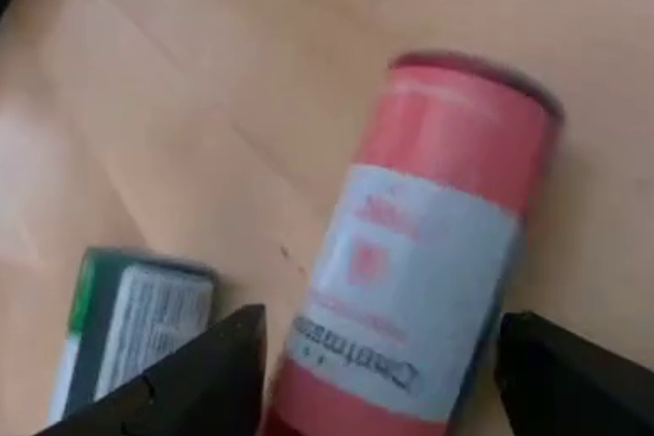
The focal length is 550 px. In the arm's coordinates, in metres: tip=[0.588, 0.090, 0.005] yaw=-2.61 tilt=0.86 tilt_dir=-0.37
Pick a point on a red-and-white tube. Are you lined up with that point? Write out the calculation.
Red-and-white tube: at (399, 340)
Going straight down, the gripper lands at: (388, 328)
Gap right in the image: about 0.010 m
Gap up in the image: about -0.004 m
Image right, in the arm's axes = (cos(yaw), sin(yaw)) = (cos(-2.61), sin(-2.61)) = (-0.862, -0.507)
Image up, in the arm's axes = (-sin(yaw), cos(yaw)) = (0.507, -0.862)
Move = gap right * image right + gap up * image up = 0.010 * (-0.862, -0.507) + (-0.004) * (0.507, -0.862) = (-0.011, -0.002) m
Goal = tip + move = (0.588, 0.090) + (-0.011, -0.002) = (0.577, 0.088) m
Distance to move = sqrt((-0.011)^2 + (-0.002)^2) = 0.011 m
Lined up (within 0.02 m)? 0.011 < 0.02, so yes
